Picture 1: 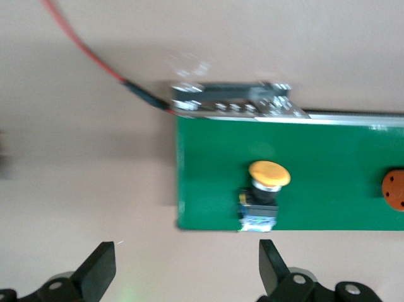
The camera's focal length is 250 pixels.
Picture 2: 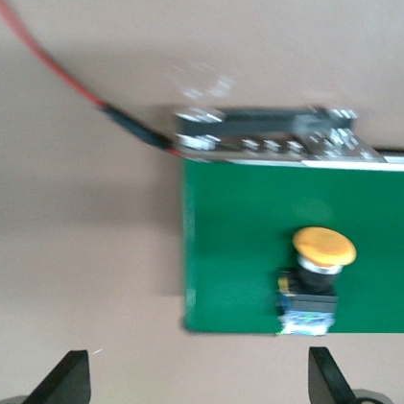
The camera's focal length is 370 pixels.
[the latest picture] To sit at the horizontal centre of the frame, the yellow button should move left.
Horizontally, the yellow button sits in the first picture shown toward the right.
